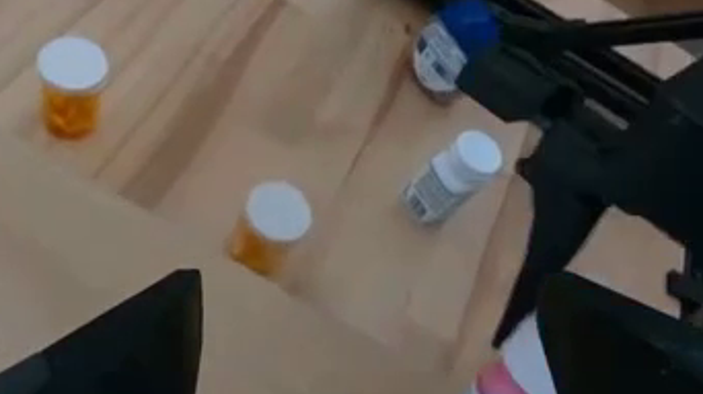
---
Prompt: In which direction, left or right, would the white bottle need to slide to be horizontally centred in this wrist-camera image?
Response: Left

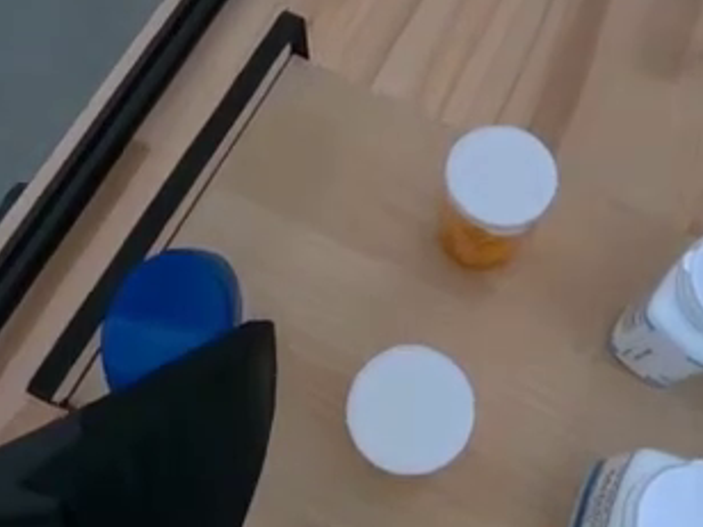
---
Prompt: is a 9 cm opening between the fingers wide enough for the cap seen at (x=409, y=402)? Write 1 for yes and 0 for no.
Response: 1

